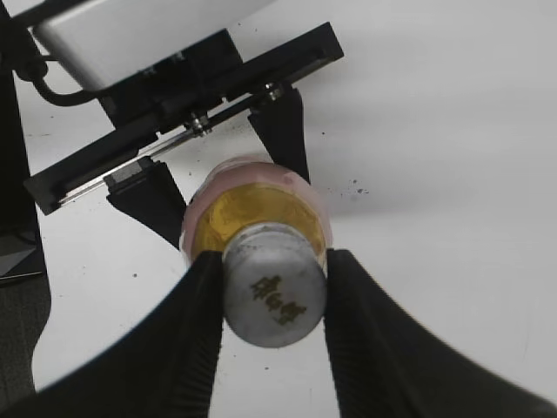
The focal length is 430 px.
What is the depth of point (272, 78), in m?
0.210
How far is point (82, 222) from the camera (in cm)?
33.5
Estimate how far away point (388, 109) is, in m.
0.361
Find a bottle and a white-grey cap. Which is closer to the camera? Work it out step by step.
Bottle: at (254, 211), depth ≈ 14.0 cm
White-grey cap: at (275, 282), depth ≈ 10.3 cm
Compare the depths: 10.3 < 14.0
Closer: white-grey cap
